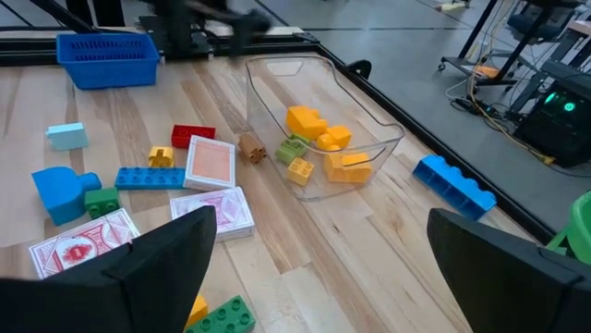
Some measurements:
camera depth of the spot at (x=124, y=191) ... 39 cm
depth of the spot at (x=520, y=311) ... 7 cm
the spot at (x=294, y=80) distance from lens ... 71 cm
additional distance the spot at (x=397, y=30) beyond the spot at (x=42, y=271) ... 388 cm
